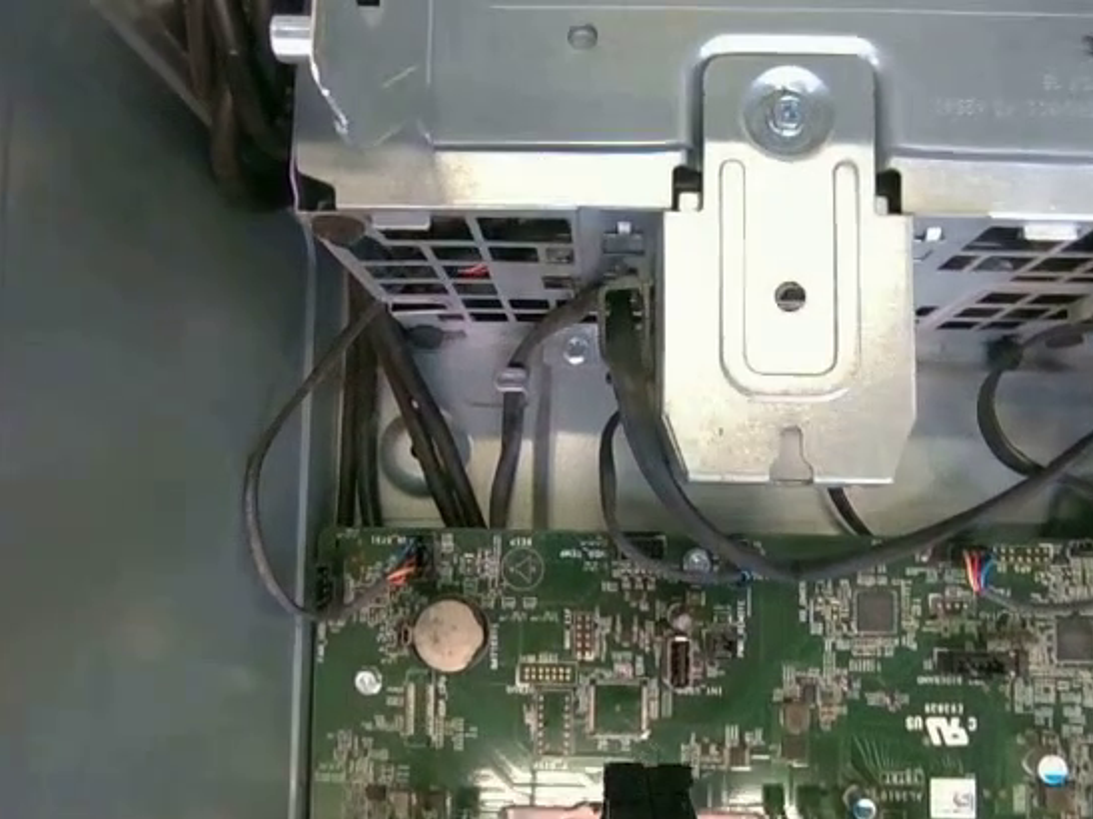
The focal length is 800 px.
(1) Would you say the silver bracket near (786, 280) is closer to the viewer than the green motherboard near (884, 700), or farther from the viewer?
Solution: closer
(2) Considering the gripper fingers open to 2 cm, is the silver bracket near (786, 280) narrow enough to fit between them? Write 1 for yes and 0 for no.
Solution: 0
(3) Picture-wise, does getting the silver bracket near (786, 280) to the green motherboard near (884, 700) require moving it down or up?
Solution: down
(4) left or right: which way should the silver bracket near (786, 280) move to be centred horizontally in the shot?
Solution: left
